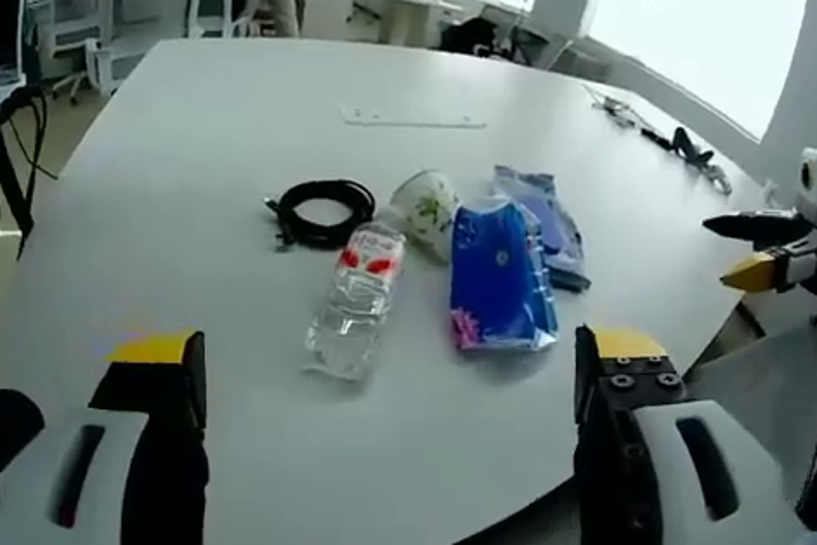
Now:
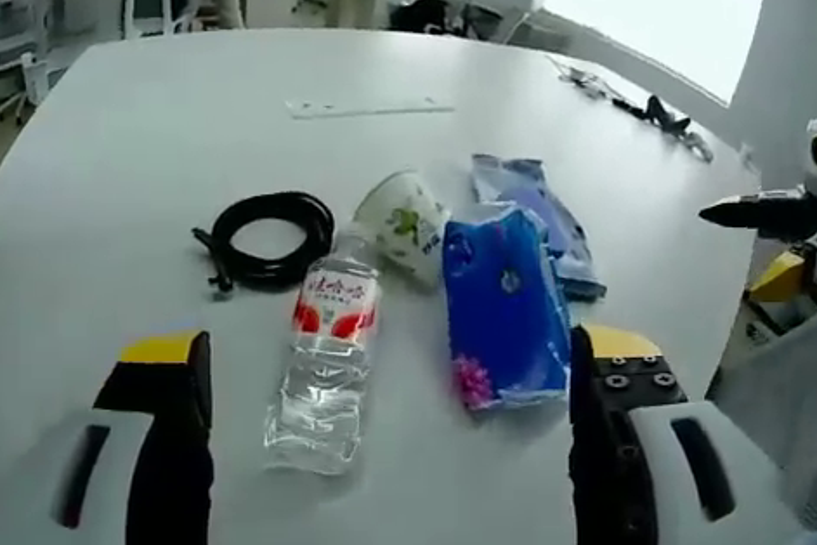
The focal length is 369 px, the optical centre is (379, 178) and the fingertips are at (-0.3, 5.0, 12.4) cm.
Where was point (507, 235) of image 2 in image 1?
[502, 222]
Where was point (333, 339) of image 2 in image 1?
[367, 274]
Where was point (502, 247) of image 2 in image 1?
[498, 231]
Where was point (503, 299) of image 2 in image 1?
[496, 269]
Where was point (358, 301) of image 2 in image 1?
[388, 252]
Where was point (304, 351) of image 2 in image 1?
[341, 289]
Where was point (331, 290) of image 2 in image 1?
[369, 243]
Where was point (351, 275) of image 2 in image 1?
[385, 236]
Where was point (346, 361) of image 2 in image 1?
[372, 299]
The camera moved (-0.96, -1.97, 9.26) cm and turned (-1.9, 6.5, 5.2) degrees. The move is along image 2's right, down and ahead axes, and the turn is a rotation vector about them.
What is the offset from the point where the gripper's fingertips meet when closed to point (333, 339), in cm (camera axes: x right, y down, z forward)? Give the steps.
Same point in image 1: (367, 274)
Lens distortion: too large to triangulate
Estimated depth ~ 17.8 cm
Right of the camera ~ -2.4 cm
Down from the camera ~ 8.3 cm
From the fingertips = (right, down, depth) - fingertips = (-2.4, 8.3, 17.8) - (-0.3, 5.0, 12.4) = (-2.1, 3.3, 5.4) cm
Is that point where the fingertips would close? no
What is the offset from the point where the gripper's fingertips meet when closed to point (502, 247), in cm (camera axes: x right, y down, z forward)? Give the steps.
Same point in image 1: (498, 231)
Lens distortion: small
Without the rotation = (498, 231) rotated by (1.9, -6.5, -5.2) degrees = (457, 208)
Disparity in x = 457 - 502 = -45 px
Pixels from centre = 457 - 379 = 78 px
Depth = (focal length * move right - pixels from centre * move ahead) / disparity = (369 * (-0.96) - 78 * 9.26) / (-45) = (-354.24 - 722.28) / (-45) = -1076.52 / (-45) = 23.9 cm
Right of the camera ~ 8.4 cm
Down from the camera ~ 4.7 cm
From the fingertips = (right, down, depth) - fingertips = (8.4, 4.7, 23.9) - (-0.3, 5.0, 12.4) = (8.7, -0.3, 11.5) cm
Is that point where the fingertips would close? no
